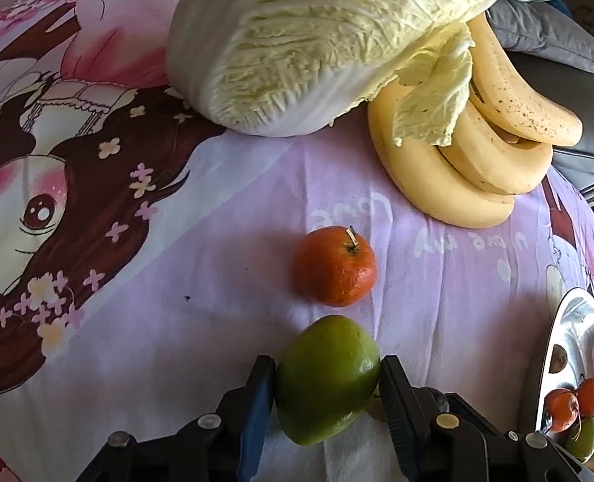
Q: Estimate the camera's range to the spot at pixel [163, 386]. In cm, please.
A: 10.8 centimetres or so.
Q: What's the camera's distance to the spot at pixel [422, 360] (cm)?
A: 14.9 centimetres.
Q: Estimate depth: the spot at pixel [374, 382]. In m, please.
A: Roughly 0.105 metres from the viewpoint.
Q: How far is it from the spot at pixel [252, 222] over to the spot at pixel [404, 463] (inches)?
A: 4.7 inches or so.
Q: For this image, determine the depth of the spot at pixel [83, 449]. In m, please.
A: I'd estimate 0.084 metres.
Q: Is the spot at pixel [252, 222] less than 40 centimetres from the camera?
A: yep
